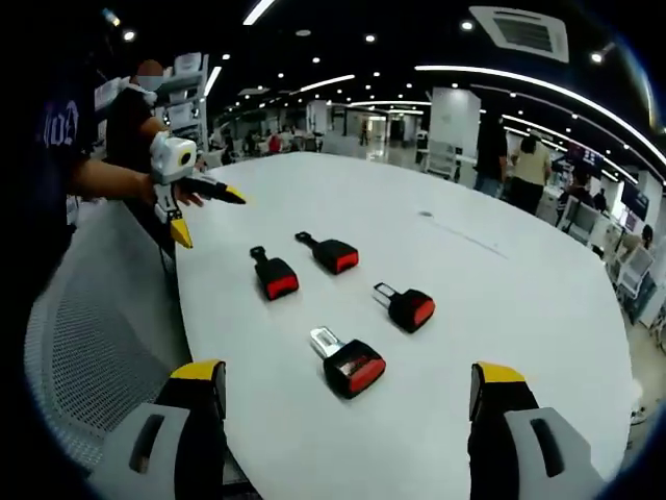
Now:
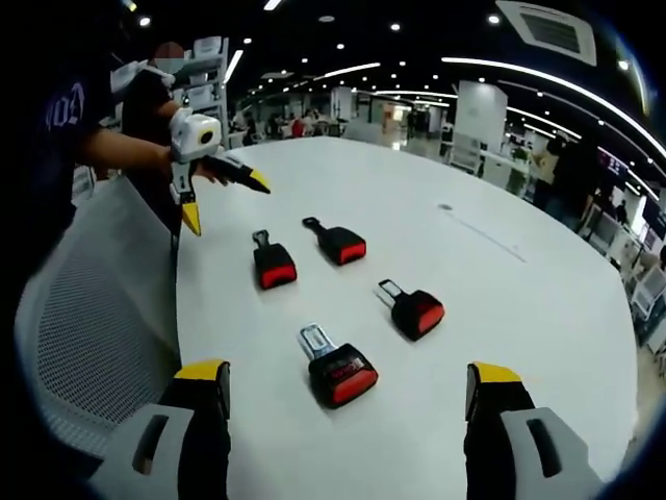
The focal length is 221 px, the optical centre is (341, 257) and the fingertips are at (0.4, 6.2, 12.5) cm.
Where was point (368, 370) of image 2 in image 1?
[377, 359]
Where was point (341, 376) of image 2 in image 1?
[354, 368]
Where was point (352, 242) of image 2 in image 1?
[345, 252]
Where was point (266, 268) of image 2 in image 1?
[270, 280]
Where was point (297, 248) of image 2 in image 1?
[294, 261]
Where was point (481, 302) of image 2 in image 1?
[467, 296]
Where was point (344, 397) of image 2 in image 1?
[359, 386]
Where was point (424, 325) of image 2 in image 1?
[418, 318]
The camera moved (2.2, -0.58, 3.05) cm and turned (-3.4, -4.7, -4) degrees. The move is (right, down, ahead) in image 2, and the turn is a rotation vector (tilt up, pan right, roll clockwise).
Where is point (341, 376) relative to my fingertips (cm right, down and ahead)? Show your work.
Same point in image 1: (354, 368)
Lens distortion: small
With the camera's turn undone = (354, 368) rotated by (3.4, 4.7, 4) degrees = (365, 354)
Disparity in x = 365 − 341 = 24 px
Pixels from centre = 365 − 341 = 24 px
Depth = (focal length × move right − pixels from centre × move ahead) ÷ disparity = (221 × 2.2 − 24 × 3.05) ÷ 24 = (486.2 − 73.2) ÷ 24 = 413 ÷ 24 = 17.2 cm
Right of the camera ≈ 0.0 cm
Down from the camera ≈ 10.3 cm
Offset = (right, down, depth) − fingertips = (0.0, 10.3, 17.2) − (0.4, 6.2, 12.5) = (-0.4, 4.1, 4.7) cm
Between the fingers? no
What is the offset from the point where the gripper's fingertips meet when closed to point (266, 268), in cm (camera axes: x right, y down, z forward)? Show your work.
Same point in image 1: (270, 280)
Lens distortion: small
With the camera's turn undone = (270, 280) rotated by (3.4, 4.7, 4) degrees = (289, 262)
Disparity in x = 289 − 266 = 23 px
Pixels from centre = 289 − 341 = -52 px
Depth = (focal length × move right − pixels from centre × move ahead) ÷ disparity = (221 × 2.2 − (-52) × 3.05) ÷ 23 = (486.2 − (-158.6)) ÷ 23 = 644.8 ÷ 23 = 28.0 cm
Right of the camera ≈ -9.8 cm
Down from the camera ≈ 1.4 cm
Offset = (right, down, depth) − fingertips = (-9.8, 1.4, 28.0) − (0.4, 6.2, 12.5) = (-10.2, -4.8, 15.5) cm
Between the fingers? no
